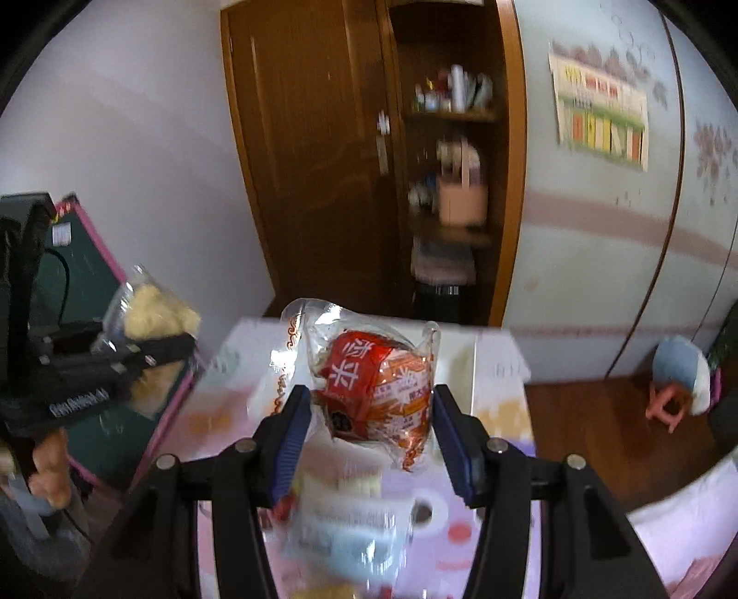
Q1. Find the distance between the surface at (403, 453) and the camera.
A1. Along the camera's viewing axis, the surface at (403, 453) is 10.0 cm out.

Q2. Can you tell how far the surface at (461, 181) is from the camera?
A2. The surface at (461, 181) is at a depth of 88.2 cm.

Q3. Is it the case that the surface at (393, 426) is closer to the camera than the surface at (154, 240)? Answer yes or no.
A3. Yes

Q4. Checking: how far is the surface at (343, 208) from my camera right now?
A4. From the viewpoint of this photo, the surface at (343, 208) is 145.2 cm away.

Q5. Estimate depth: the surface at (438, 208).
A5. Seen from the camera, the surface at (438, 208) lies at a depth of 96.5 cm.

